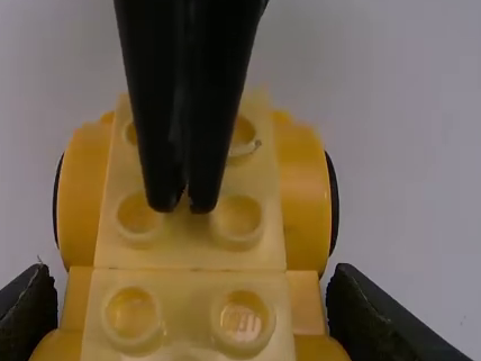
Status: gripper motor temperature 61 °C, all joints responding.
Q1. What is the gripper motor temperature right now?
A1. 61 °C

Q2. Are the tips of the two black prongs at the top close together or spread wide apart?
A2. The tips of the two black prongs are close together.

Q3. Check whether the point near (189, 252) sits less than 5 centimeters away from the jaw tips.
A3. Yes

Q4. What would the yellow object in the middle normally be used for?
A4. Playing and building

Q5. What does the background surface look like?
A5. It is a plain, smooth-looking grey surface with no obvious pattern.

